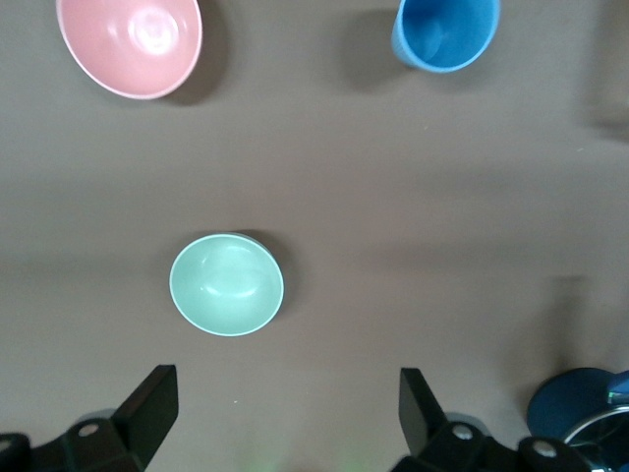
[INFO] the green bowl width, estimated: 13.5 centimeters
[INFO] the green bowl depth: 50.0 centimeters
